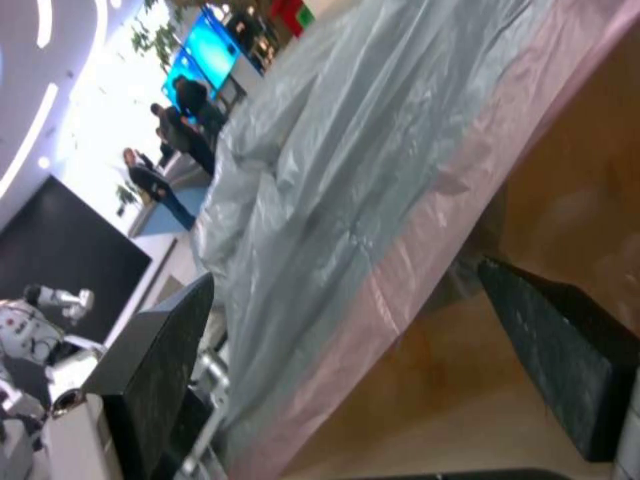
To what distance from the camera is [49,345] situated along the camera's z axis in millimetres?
2059
